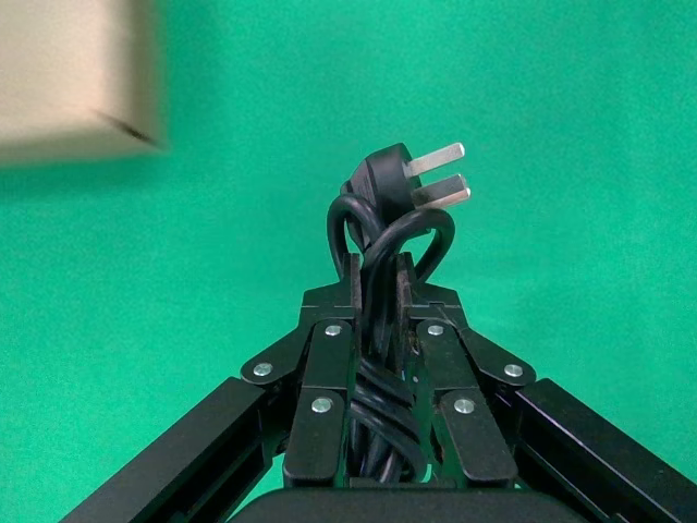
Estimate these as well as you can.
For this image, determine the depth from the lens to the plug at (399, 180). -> 0.161 meters.
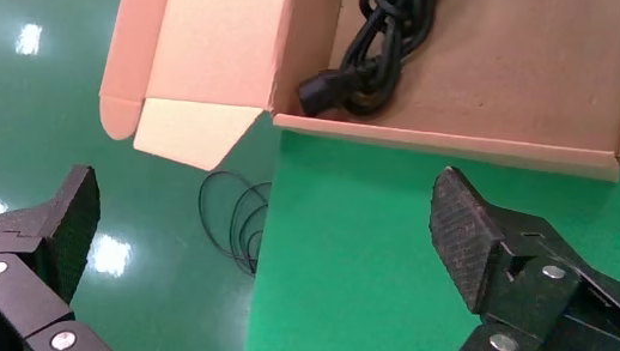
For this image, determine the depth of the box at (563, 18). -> 0.289 meters.
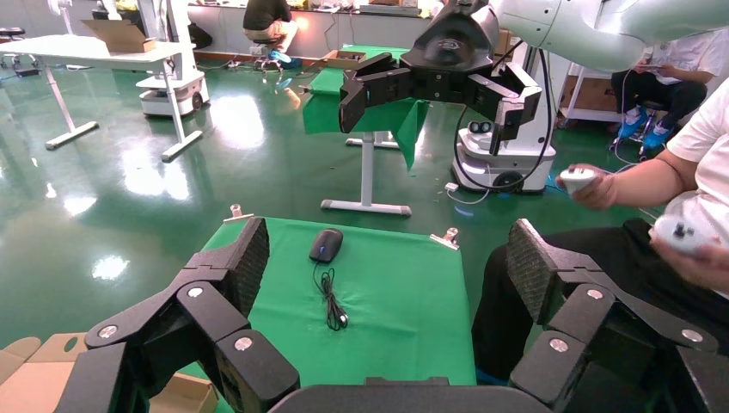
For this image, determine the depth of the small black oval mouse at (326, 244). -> 0.834 meters.
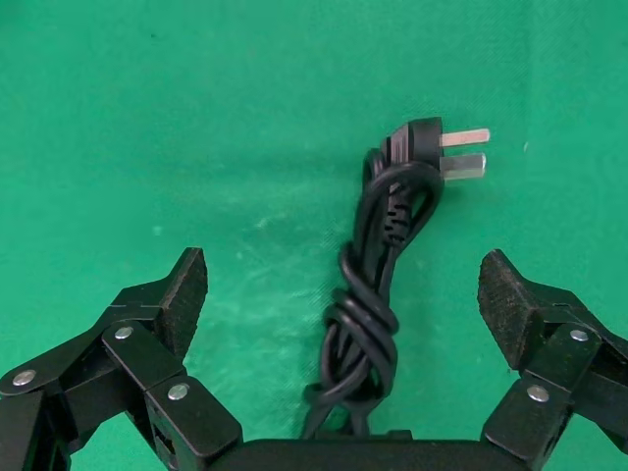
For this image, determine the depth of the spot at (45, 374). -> 0.093 meters.
